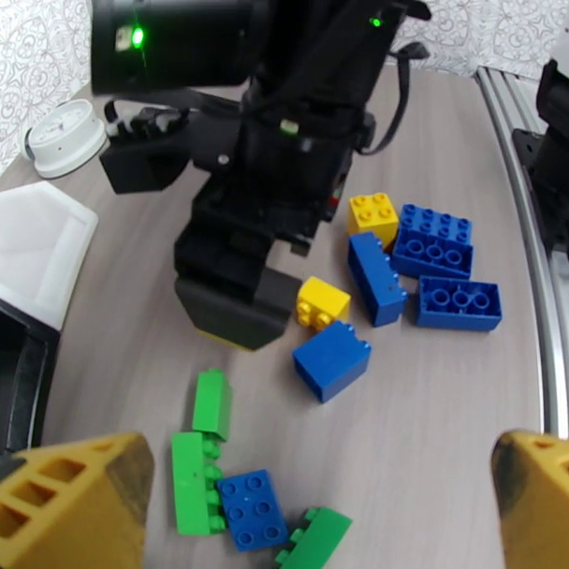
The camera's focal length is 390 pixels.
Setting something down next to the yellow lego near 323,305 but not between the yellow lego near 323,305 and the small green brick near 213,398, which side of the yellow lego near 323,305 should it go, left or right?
Right.

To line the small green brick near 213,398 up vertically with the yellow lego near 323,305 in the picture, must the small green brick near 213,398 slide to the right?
Yes.

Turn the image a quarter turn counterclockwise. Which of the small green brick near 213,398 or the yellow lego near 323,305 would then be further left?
The yellow lego.

